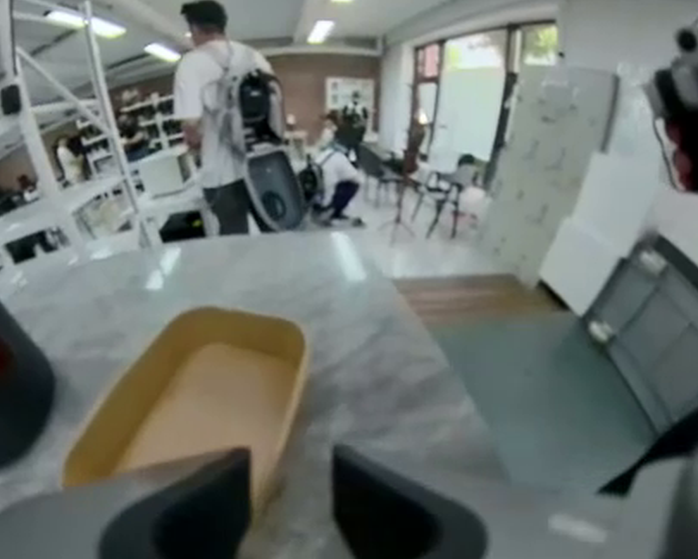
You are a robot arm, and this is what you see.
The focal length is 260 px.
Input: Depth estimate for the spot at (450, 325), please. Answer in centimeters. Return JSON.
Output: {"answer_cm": 131.8}
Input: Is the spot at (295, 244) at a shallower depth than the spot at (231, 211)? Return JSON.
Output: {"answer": true}
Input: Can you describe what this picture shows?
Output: A gripper is over a shiny grey marbled table with an open tray on it, while people, chairs and shelves can be seen in a bright room behind.
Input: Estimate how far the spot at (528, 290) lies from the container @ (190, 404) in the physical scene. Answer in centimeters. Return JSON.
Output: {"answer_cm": 241.1}
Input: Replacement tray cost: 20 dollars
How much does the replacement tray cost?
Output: The replacement tray costs 20 dollars.
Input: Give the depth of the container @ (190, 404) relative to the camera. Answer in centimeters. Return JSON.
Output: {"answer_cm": 15.5}
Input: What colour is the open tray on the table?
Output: Yellowish tan
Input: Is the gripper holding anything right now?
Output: No, its jaws are open with nothing held between them.
